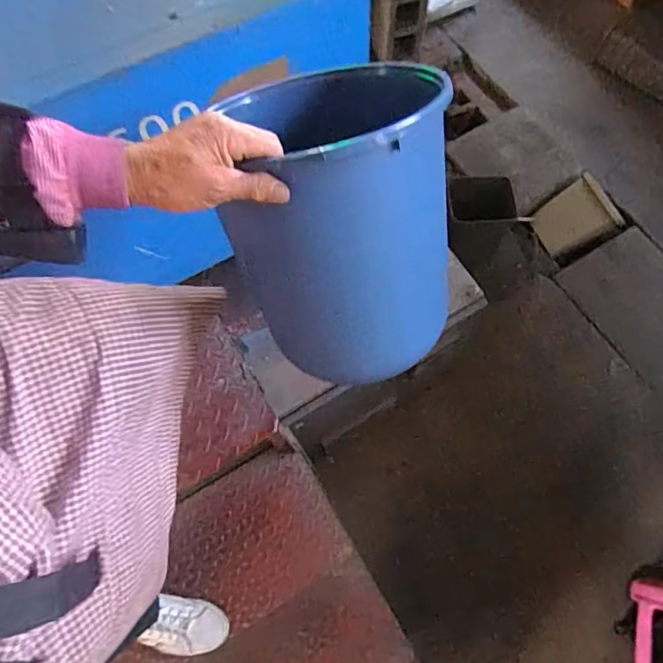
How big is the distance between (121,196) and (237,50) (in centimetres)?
41.6

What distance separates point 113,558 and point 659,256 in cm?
226.8

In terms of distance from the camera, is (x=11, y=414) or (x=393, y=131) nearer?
(x=393, y=131)

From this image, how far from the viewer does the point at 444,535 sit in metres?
2.089

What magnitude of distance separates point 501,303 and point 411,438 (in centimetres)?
65.9

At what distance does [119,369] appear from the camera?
1.748 feet

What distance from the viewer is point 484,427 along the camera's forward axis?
7.269ft

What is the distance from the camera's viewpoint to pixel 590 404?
213.6 cm

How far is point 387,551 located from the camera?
2050 millimetres

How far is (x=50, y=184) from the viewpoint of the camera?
35.3 centimetres

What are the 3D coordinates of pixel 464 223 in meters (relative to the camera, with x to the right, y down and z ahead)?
(0.527, -0.429, 2.021)

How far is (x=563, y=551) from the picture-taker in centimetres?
205.0

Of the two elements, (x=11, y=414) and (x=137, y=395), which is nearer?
(x=11, y=414)

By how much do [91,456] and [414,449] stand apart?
5.673ft

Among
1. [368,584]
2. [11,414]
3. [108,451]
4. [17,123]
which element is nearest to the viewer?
[17,123]

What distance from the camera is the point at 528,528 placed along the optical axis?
6.978 ft

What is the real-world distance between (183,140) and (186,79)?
1.412ft

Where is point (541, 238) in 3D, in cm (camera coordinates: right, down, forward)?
(92.1, -41.3, 223.2)

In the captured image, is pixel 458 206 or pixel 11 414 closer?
pixel 11 414

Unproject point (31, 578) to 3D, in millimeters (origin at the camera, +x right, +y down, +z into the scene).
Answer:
(-204, 168, 392)

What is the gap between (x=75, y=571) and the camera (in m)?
0.422

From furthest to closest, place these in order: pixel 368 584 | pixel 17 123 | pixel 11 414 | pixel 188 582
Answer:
1. pixel 368 584
2. pixel 188 582
3. pixel 11 414
4. pixel 17 123

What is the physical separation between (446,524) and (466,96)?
6.323ft
